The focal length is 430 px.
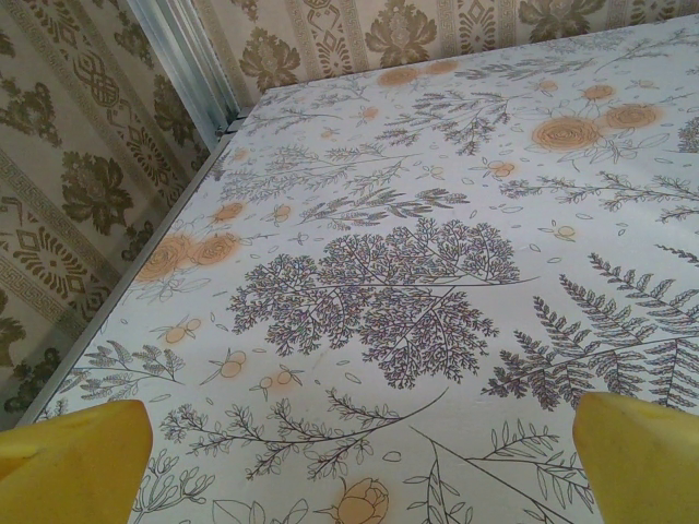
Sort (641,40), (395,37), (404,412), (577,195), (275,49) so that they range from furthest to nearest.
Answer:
(275,49) → (395,37) → (641,40) → (577,195) → (404,412)

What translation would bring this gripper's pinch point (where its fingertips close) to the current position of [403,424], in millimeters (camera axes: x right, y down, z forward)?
(18, 30, 76)

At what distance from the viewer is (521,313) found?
0.191m

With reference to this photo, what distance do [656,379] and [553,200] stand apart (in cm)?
11.1

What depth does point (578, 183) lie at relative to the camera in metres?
0.240

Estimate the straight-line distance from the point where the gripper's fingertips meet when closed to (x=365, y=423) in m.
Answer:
0.086

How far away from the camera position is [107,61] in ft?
1.201

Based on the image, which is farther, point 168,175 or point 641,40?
point 168,175

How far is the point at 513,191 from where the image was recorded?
0.817 feet

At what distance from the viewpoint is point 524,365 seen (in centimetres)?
17.4

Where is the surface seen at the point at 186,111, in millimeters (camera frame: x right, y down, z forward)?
(-183, -165, 463)

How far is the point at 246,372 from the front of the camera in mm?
207

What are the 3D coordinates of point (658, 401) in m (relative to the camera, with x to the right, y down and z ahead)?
(0.110, 0.050, 0.152)

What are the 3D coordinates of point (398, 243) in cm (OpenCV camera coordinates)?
(2.5, -1.1, 24.2)

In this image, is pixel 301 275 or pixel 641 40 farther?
pixel 641 40

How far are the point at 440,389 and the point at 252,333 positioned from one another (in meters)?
0.102

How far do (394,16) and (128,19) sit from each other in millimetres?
247

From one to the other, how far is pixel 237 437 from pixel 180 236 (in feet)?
0.557

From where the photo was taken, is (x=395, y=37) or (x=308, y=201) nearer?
(x=308, y=201)

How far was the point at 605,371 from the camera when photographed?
0.164 meters

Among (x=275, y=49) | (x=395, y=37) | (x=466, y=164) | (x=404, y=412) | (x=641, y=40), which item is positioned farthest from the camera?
(x=275, y=49)

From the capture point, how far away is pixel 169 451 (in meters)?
0.187

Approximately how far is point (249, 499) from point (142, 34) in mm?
425

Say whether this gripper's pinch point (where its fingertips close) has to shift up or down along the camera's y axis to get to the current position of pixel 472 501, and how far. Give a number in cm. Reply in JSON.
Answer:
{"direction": "down", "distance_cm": 4.8}

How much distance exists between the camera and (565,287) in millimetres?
195

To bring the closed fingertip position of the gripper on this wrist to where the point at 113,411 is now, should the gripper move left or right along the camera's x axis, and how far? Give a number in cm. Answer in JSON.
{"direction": "left", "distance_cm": 4.9}

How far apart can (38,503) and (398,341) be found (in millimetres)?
150
